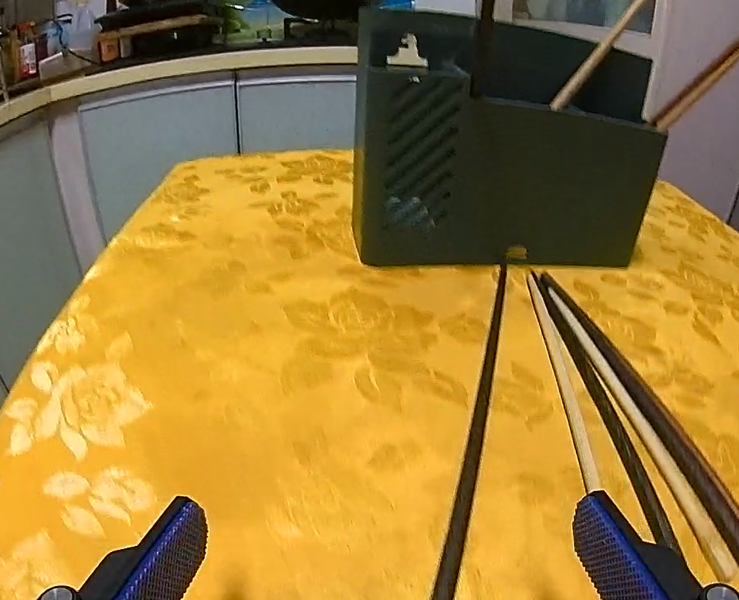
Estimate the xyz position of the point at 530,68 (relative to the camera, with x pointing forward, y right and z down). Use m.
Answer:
(0.280, 0.105, -0.160)

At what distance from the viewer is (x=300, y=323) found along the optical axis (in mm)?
255

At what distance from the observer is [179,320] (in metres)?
0.255

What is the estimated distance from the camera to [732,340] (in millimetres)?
260

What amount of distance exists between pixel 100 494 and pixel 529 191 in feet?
0.944

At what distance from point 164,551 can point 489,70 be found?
1.007ft

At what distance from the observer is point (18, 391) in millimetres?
201

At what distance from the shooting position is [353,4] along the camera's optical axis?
3.273ft

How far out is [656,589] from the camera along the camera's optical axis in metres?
0.063

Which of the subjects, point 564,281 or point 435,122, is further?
point 564,281

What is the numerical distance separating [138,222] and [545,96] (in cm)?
33.5

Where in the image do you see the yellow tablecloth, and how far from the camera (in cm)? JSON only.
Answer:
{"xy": [279, 367], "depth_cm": 22.3}

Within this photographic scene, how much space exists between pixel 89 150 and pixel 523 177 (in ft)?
3.256

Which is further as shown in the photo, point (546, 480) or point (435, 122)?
point (435, 122)

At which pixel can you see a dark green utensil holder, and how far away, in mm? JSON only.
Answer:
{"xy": [503, 174], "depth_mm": 280}

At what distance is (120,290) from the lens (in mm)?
281

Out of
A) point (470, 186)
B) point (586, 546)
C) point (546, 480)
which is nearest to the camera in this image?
point (586, 546)

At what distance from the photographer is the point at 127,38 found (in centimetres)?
99.7

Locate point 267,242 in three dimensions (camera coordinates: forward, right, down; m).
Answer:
(0.337, -0.073, -0.043)
